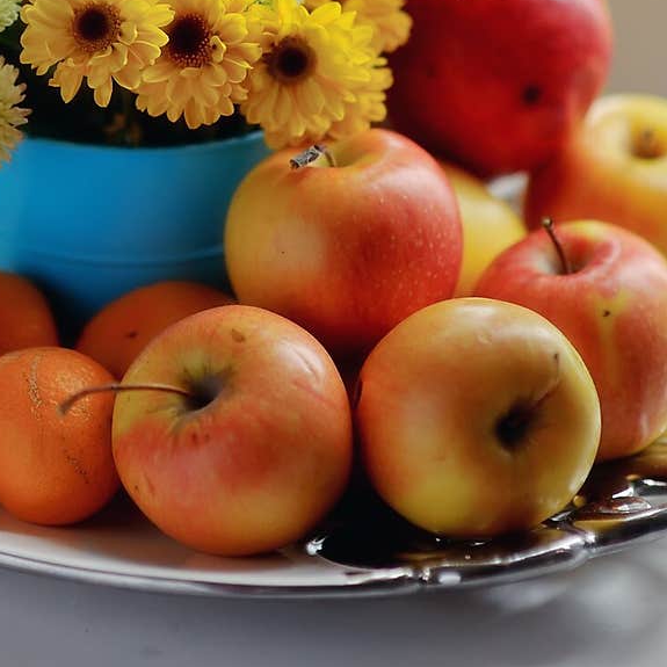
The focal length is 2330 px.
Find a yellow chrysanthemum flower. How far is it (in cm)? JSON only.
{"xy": [200, 49], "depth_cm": 71.1}
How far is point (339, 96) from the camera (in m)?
0.731
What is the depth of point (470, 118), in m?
0.828
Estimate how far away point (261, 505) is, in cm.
67.9
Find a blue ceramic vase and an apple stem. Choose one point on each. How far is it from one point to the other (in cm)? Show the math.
Blue ceramic vase: pixel (103, 215), depth ≈ 77.8 cm
Apple stem: pixel (123, 389), depth ≈ 69.9 cm
Difference in the image plane ≈ 4.6 cm
Depth difference = 77.8 - 69.9 = 7.9 cm
Straight-line distance = √(difference in the image plane² + depth difference²) = √(4.6² + 7.9²) = 9.1 cm
